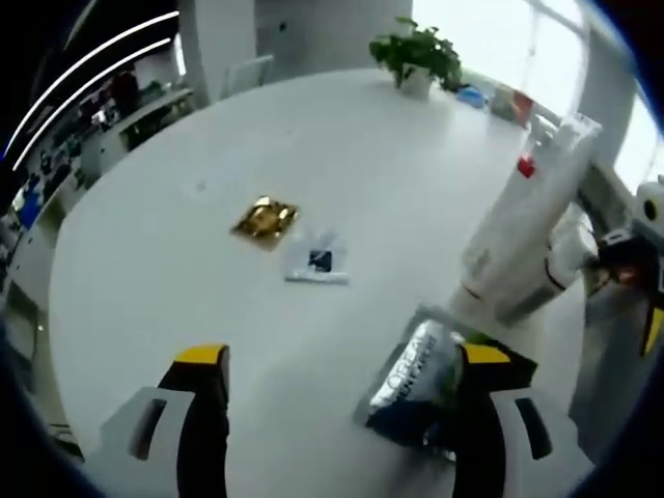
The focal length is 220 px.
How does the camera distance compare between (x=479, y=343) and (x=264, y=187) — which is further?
(x=264, y=187)

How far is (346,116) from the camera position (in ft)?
1.468

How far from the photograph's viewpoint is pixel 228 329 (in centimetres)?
16.8

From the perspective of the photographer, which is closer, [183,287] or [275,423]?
[275,423]

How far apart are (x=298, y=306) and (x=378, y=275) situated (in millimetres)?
79

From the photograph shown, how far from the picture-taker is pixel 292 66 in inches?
87.62

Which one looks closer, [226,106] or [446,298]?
[446,298]

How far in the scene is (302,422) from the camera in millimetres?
126

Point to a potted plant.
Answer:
(415, 52)

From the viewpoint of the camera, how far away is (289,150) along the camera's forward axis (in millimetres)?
342

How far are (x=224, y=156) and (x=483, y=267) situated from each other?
1.378 ft

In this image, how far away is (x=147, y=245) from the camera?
22.2cm

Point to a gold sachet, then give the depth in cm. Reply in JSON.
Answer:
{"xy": [265, 220], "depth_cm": 24.4}

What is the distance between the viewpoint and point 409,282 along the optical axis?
199mm

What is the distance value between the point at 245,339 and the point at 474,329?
0.671ft

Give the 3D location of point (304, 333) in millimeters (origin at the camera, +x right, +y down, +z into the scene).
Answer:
(-27, 70, 170)

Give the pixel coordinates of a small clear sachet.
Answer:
[319, 261]

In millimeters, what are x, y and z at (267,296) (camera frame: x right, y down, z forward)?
(-63, 43, 190)

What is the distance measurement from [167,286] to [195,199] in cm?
14.3

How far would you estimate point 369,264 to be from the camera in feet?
0.696
